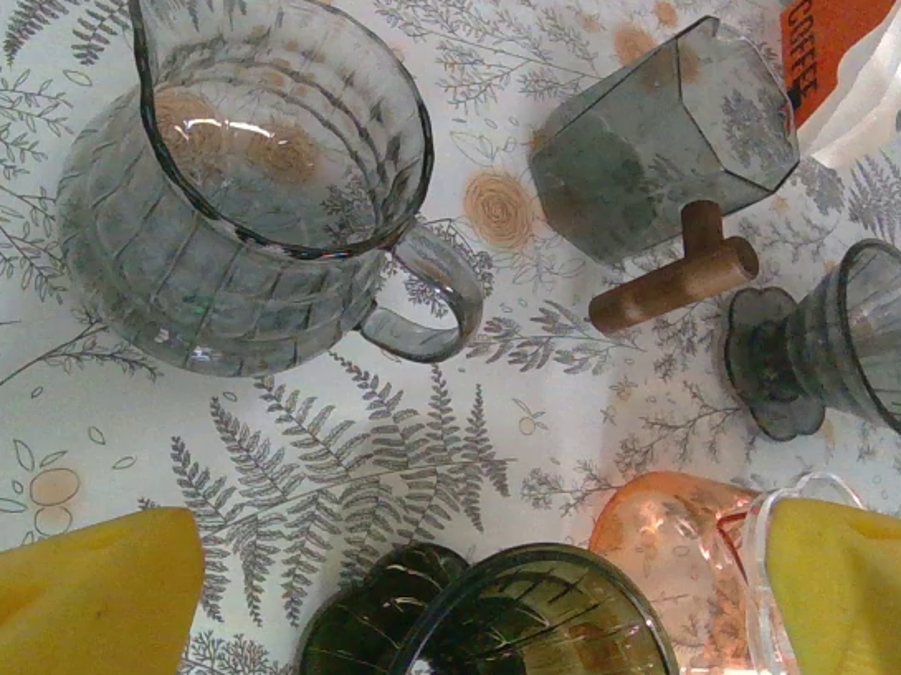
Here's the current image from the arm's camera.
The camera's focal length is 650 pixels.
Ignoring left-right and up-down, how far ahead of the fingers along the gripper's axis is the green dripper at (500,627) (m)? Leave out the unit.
0.080
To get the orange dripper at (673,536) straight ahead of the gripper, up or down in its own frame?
down
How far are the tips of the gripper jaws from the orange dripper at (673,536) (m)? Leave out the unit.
0.259
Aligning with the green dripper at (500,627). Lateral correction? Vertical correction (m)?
right 0.008, down 0.127
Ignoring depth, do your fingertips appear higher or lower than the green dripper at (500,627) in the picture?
higher
